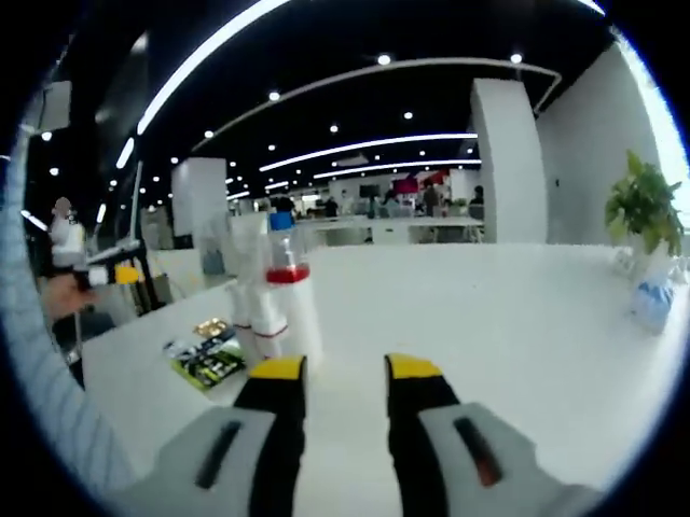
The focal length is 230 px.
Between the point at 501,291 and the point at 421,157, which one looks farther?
the point at 421,157

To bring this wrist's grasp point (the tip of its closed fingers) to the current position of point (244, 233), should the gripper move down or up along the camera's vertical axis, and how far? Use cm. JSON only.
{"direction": "up", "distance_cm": 7.9}

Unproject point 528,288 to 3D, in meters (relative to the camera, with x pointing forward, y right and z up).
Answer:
(0.378, 0.402, -0.071)

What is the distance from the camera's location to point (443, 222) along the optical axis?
7.803 feet

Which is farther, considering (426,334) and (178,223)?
(178,223)

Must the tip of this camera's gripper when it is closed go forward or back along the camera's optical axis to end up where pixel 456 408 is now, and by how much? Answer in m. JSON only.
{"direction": "back", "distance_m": 0.069}

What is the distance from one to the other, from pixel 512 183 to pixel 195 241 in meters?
4.91

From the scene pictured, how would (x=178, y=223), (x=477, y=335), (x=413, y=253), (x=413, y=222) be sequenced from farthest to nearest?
(x=178, y=223) > (x=413, y=222) > (x=413, y=253) > (x=477, y=335)

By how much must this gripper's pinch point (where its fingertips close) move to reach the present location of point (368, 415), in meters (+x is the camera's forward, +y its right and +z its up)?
(0.045, 0.009, -0.093)

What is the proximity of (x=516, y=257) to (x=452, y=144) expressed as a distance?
514.9cm

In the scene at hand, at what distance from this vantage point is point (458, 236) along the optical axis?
9.486 ft

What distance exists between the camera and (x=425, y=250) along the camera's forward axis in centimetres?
88.1

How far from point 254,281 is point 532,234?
2.80 m

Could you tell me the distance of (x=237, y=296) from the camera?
20.2 centimetres

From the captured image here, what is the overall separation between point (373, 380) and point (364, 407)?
42 mm

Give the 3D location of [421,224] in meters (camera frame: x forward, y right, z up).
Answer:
(2.434, 0.835, 0.356)

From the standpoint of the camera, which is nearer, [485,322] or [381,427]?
[381,427]

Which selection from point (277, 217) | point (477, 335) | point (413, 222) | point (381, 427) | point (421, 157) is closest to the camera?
point (381, 427)

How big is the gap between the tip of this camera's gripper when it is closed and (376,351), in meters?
0.17

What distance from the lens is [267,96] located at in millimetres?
2585

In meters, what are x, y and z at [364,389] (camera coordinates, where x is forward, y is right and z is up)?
(0.209, 0.019, -0.140)

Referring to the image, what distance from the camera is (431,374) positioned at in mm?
85

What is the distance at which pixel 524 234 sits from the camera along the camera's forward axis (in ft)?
6.49

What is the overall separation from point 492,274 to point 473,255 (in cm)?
22.0

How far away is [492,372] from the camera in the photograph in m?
0.19

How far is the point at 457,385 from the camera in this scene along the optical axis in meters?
0.19

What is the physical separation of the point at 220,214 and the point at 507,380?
15.471ft
